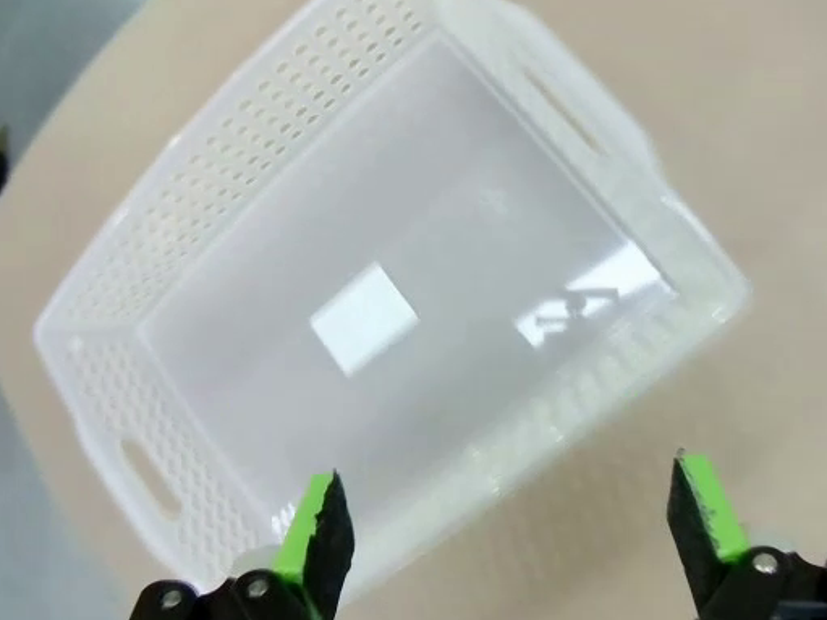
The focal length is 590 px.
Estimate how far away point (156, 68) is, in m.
0.301
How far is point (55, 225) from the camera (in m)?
0.304
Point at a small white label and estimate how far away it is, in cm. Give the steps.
Pixel: (368, 316)
Opposite edges: (326, 347), (398, 292)
Apparent size = √((398 − 326)² + (347 − 292)²) = 91 px
Physical size ≈ 4.7 cm
Depth = focal length × physical size ÷ apparent size = 590 × 4.7 ÷ 91 = 30.5 cm
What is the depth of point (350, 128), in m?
0.293
